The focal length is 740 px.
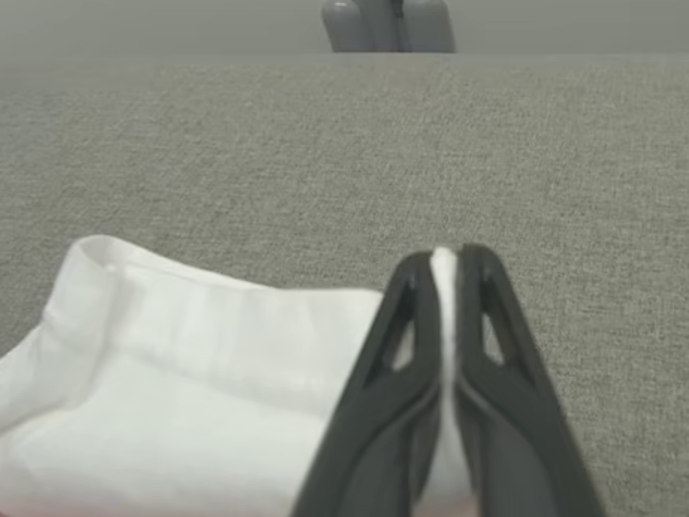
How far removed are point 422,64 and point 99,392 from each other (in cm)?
24.4

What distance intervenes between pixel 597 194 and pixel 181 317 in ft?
0.54

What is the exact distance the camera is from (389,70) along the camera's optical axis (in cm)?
35.0

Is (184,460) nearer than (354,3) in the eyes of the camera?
Yes

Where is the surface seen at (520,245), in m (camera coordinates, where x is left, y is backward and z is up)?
(-0.060, -0.249, 0.004)

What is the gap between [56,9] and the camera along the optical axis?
0.77m

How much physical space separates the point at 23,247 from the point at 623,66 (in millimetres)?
265

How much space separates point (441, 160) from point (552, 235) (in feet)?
0.20

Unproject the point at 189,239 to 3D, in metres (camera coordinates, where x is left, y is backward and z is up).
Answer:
(0.058, -0.287, 0.008)

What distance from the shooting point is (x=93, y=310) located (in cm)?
15.1

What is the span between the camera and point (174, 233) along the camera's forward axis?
0.29 metres

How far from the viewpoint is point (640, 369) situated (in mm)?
208

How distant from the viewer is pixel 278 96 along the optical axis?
35.2 centimetres

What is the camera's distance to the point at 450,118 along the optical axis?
1.013 ft

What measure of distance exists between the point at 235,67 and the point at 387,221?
16.3 cm

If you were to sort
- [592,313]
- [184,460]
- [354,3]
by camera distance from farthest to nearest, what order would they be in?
[354,3] > [592,313] > [184,460]

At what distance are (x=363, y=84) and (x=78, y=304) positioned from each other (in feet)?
0.73

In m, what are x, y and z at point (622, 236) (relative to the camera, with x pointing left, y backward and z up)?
(-0.093, -0.240, 0.007)

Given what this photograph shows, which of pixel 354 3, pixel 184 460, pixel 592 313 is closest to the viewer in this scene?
pixel 184 460

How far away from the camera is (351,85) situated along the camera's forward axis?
0.35 m

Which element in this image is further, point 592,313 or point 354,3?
point 354,3

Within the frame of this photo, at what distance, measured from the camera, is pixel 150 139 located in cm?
34.6
